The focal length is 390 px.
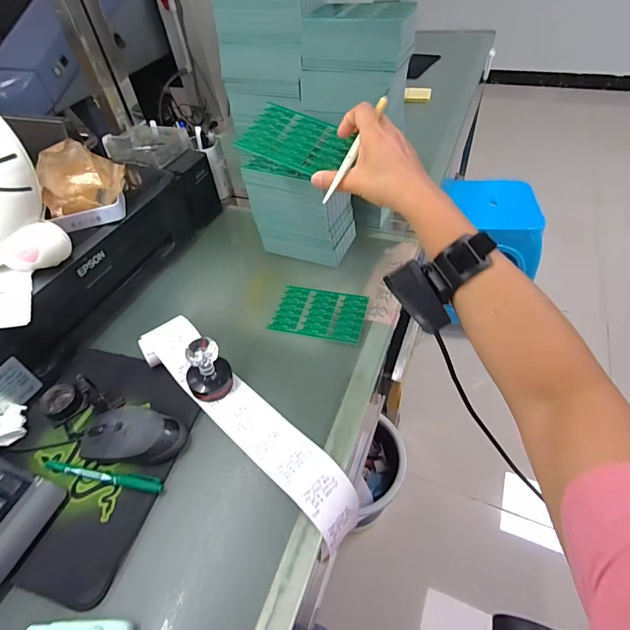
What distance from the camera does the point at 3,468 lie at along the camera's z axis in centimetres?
40.9

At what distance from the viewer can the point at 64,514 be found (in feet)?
1.299

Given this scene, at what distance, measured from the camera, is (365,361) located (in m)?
0.498

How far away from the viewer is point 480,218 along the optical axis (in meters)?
1.246

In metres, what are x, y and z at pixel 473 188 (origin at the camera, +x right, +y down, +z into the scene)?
(0.520, -0.416, 1.291)

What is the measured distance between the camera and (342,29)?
0.486 metres

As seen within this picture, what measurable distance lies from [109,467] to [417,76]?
4.131 ft

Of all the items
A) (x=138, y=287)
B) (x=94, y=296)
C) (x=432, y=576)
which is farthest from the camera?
(x=432, y=576)

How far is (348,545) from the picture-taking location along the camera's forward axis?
1161 millimetres

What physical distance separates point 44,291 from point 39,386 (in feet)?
0.396

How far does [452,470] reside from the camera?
110.9cm

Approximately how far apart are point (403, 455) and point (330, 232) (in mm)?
562

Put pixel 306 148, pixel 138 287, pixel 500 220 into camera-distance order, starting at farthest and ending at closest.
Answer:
pixel 500 220
pixel 138 287
pixel 306 148

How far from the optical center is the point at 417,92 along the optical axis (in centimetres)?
104.7

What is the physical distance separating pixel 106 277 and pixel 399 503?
1019 mm

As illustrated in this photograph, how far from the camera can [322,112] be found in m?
0.567

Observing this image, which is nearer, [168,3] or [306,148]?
[306,148]

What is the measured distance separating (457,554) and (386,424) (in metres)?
0.474

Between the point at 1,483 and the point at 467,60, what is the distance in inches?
58.68

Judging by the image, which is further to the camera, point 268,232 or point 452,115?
point 452,115

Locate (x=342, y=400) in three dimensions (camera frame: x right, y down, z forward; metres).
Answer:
(0.033, 0.102, 0.471)

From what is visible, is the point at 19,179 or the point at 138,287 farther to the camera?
the point at 138,287

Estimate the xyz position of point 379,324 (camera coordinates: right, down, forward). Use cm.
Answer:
(8.9, 1.3, 53.9)
